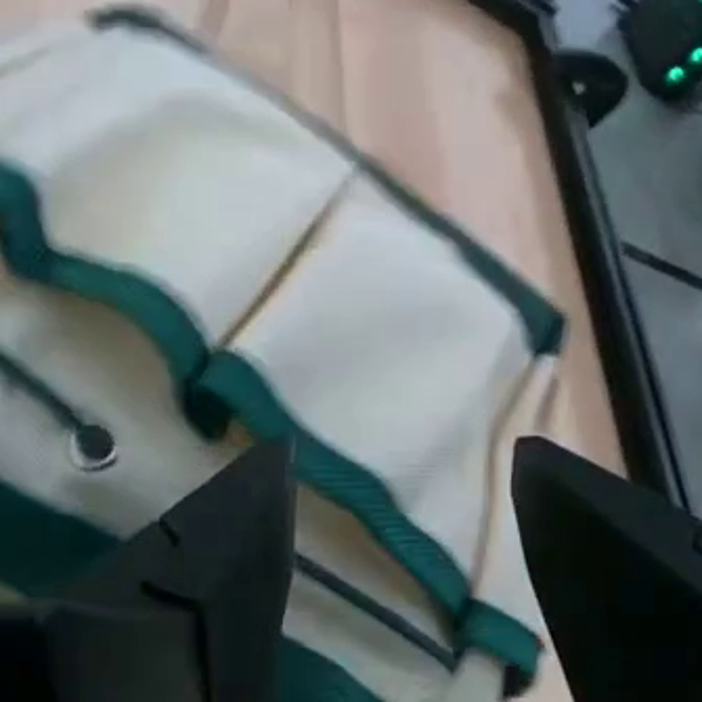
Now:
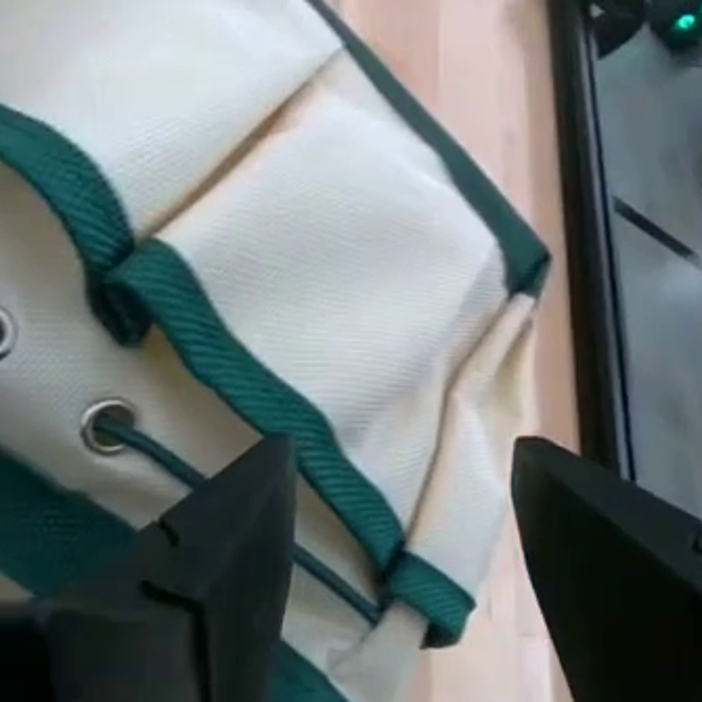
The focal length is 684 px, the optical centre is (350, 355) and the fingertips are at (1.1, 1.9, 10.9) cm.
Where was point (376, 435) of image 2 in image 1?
[433, 494]
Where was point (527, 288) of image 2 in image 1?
[549, 348]
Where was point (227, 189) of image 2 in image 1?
[279, 300]
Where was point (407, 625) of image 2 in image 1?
[485, 671]
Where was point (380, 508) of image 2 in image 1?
[444, 560]
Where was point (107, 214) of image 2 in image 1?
[188, 334]
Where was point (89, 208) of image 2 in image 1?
[174, 331]
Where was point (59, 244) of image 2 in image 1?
[153, 363]
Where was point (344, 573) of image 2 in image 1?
[421, 624]
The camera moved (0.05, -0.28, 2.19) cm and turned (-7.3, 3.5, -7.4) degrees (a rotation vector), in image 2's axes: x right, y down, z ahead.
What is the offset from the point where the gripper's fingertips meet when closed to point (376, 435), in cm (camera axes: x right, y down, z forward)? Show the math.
In image 1: (433, 494)
Lens distortion: small
Corrected for the turn = (433, 494) rotated by (7.3, -3.5, 7.4) degrees = (377, 411)
Disparity in y = 411 − 435 = -24 px
Pixels from centre = 411 − 355 = 56 px
Depth = (focal length × move down − pixels from centre × move ahead) ÷ disparity = (684 × (-0.28) − 56 × 2.19) ÷ (-24) = (-191.52 − 122.64) ÷ (-24) = -314.16 ÷ (-24) = 13.1 cm
Right of the camera = (x − centre x) × depth ÷ focal length = (376 − 350) × 13.1 ÷ 684 = 0.5 cm
Down from the camera = (y − centre y) × depth ÷ focal length = (435 − 355) × 13.1 ÷ 684 = 1.5 cm
Offset = (right, down, depth) − fingertips = (0.5, 1.5, 13.1) − (1.1, 1.9, 10.9) = (-0.6, -0.4, 2.2) cm
Between the fingers? no
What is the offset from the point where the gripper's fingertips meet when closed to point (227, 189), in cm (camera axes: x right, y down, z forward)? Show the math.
In image 1: (279, 300)
Lens distortion: small
Corrected for the turn = (279, 300) rotated by (7.3, -3.5, 7.4) degrees = (248, 199)
Disparity in x = 248 − 227 = 21 px
Pixels from centre = 248 − 350 = -102 px
Depth = (focal length × move right − pixels from centre × move ahead) ÷ disparity = (684 × 0.05 − (-102) × 2.19) ÷ 21 = (34.2 − (-223.38)) ÷ 21 = 257.58 ÷ 21 = 12.3 cm
Right of the camera = (x − centre x) × depth ÷ focal length = (227 − 350) × 12.3 ÷ 684 = -2.2 cm
Down from the camera = (y − centre y) × depth ÷ focal length = (189 − 355) × 12.3 ÷ 684 = -3.0 cm
Offset = (right, down, depth) − fingertips = (-2.2, -3.0, 12.3) − (1.1, 1.9, 10.9) = (-3.3, -4.9, 1.4) cm
Between the fingers? no
